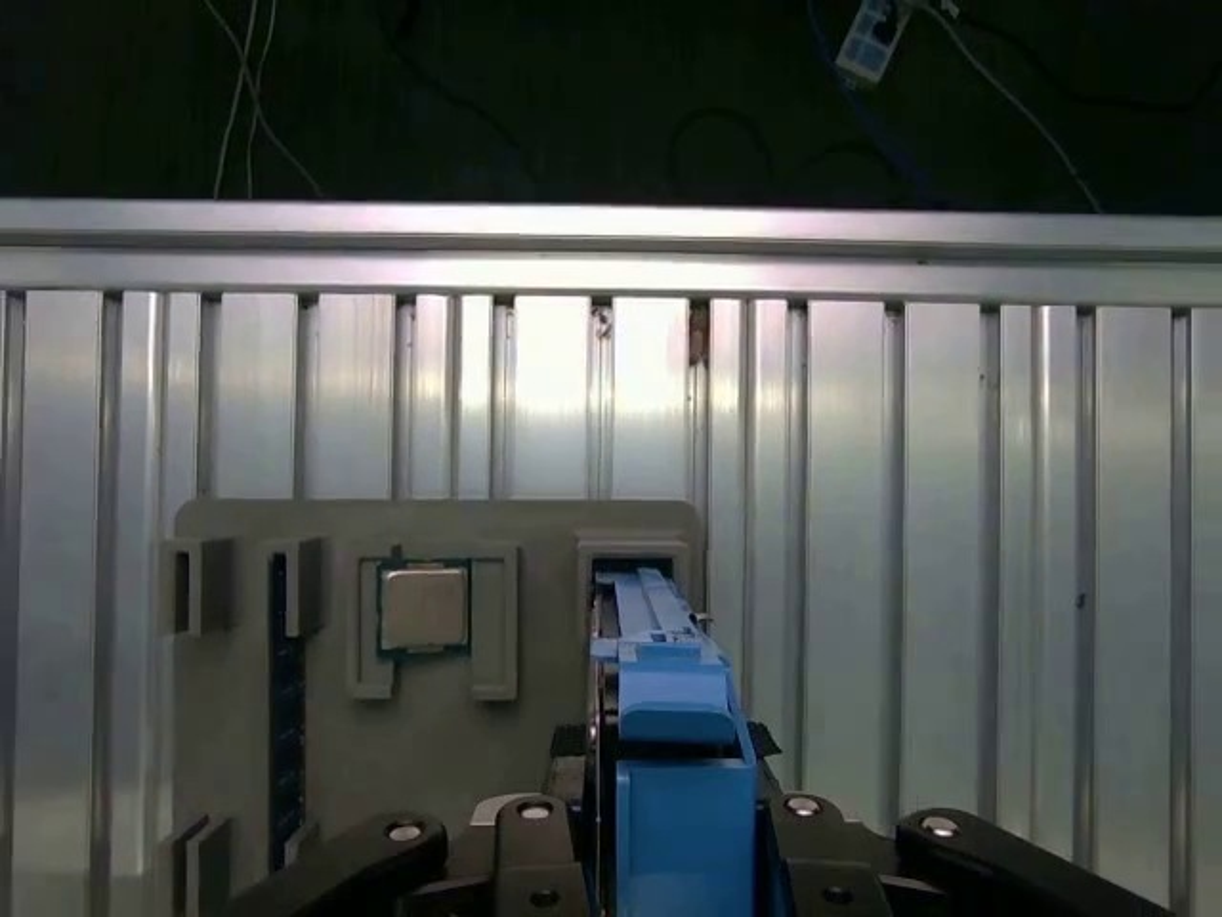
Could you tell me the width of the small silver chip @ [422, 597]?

3.2 cm

